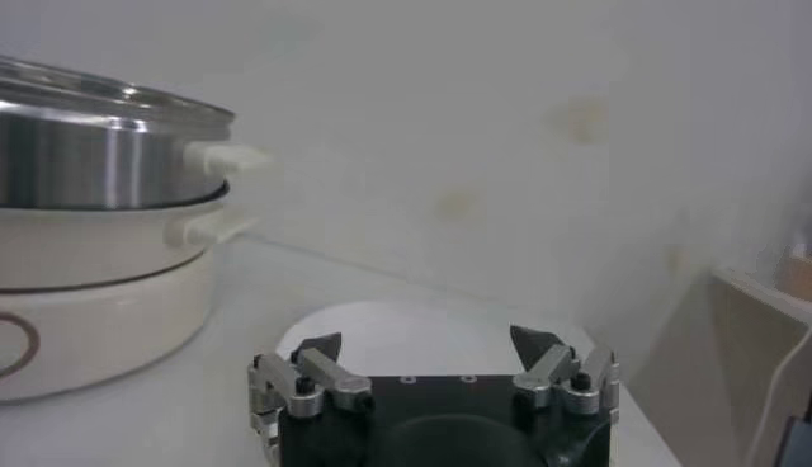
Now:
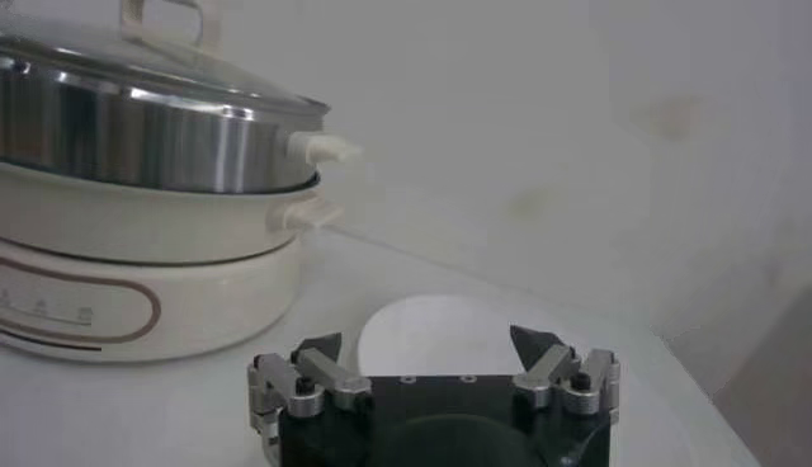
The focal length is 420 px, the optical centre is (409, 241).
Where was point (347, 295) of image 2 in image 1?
[270, 306]
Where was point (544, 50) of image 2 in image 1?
[462, 57]
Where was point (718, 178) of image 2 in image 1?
[623, 178]
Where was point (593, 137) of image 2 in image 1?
[510, 141]
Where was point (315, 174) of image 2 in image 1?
[223, 184]
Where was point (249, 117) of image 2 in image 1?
[141, 128]
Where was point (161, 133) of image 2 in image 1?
[33, 148]
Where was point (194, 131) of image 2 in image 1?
[76, 145]
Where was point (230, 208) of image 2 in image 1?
[125, 225]
